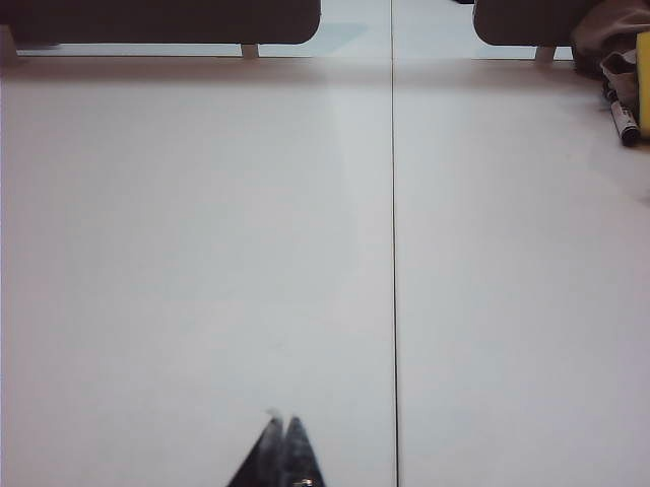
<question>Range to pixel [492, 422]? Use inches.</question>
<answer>8.5 inches.</answer>
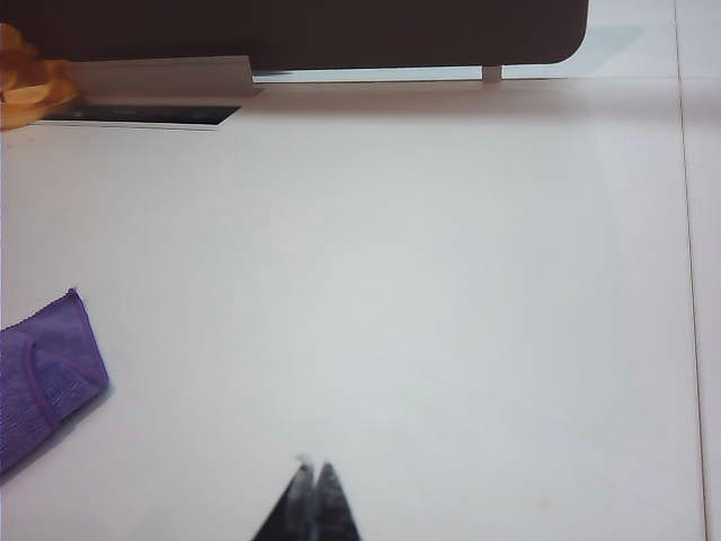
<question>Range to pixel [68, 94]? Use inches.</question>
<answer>32.1 inches.</answer>
